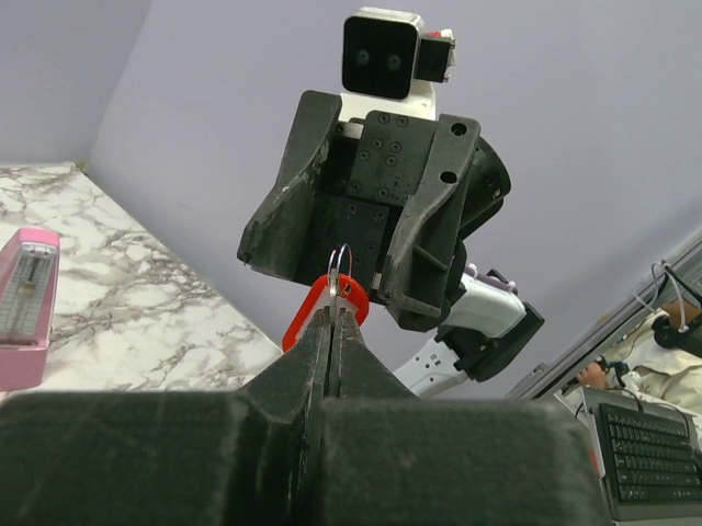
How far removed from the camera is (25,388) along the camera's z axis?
1.751 feet

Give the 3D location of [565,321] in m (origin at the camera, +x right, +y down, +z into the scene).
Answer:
(0.376, 0.095, 0.759)

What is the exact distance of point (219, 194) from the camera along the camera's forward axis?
0.90m

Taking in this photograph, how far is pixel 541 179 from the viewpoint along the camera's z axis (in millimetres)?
710

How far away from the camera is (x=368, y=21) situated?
22.8 cm

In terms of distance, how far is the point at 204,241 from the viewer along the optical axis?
0.94m

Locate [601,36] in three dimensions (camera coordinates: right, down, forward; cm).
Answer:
(36.8, -34.5, 63.2)

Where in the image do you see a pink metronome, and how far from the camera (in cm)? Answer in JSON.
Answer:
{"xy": [27, 312], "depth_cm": 48.9}

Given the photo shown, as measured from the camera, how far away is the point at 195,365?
0.72 m

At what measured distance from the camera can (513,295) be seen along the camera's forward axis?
51.5 centimetres

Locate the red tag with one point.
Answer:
(304,318)

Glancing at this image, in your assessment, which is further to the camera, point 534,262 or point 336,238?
point 534,262

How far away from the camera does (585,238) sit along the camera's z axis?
71.4cm

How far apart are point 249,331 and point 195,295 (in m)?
0.13

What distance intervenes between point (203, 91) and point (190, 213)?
0.25 m

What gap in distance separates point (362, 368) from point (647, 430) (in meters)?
0.76

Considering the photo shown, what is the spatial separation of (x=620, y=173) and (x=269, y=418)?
78.0cm

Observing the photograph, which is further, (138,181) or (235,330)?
(138,181)

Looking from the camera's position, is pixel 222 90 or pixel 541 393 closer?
pixel 541 393
